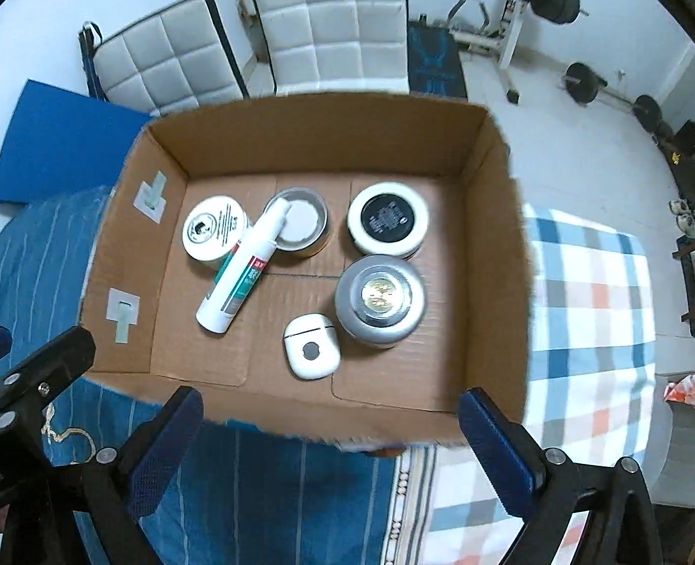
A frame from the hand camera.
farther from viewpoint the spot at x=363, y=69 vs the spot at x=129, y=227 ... the spot at x=363, y=69
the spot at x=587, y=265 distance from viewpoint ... 10.8 inches
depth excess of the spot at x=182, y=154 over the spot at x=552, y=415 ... 1.7 inches
